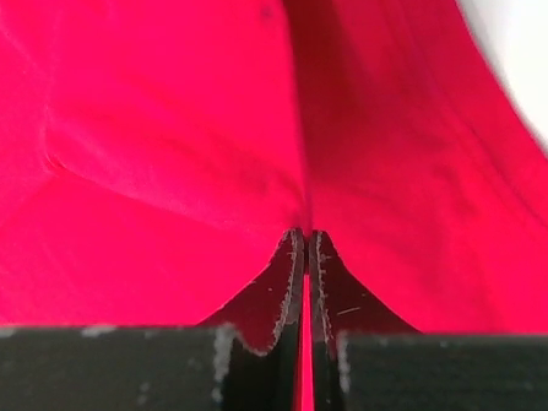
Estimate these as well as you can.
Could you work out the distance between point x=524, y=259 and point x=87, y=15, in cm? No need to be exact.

It's about 21 centimeters.

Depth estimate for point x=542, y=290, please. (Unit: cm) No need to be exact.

Approximately 17 centimeters.

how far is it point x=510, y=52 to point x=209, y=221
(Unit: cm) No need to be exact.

Around 15 centimeters, point to point.

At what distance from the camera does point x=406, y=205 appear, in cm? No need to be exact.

It's roughly 18 centimeters from the lens.

